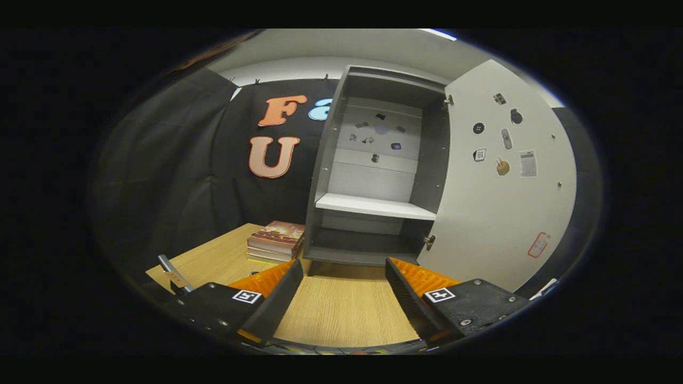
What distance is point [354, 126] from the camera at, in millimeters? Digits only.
679
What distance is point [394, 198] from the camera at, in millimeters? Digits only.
755
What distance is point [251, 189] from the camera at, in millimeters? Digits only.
999
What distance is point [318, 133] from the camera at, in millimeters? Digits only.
884
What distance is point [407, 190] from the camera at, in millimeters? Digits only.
742
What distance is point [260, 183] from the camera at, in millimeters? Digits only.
990
